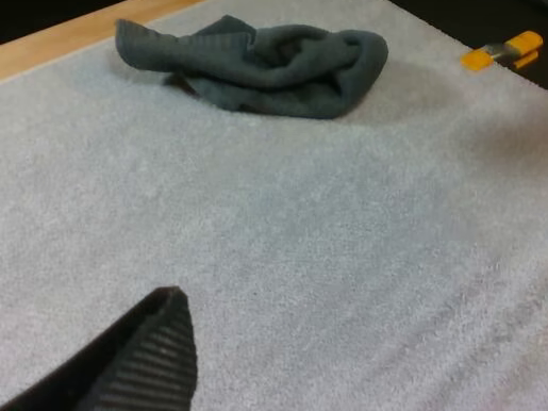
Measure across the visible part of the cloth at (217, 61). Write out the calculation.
Physical size: about 24.3 cm
Opposite edges: (118, 50), (375, 79)
Apparent size = sqrt((375 - 118)^2 + (79 - 50)^2) = 259 px
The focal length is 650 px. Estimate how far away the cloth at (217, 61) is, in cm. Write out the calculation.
Distance from the camera = focal length * physical size / apparent size = 650 * 24.3 / 259 = 61.0 cm
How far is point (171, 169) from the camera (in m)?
0.554
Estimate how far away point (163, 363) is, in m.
0.090
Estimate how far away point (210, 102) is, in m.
0.621
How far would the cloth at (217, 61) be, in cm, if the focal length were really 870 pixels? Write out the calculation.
Distance from the camera = focal length * physical size / apparent size = 870 * 24.3 / 259 = 81.6 cm
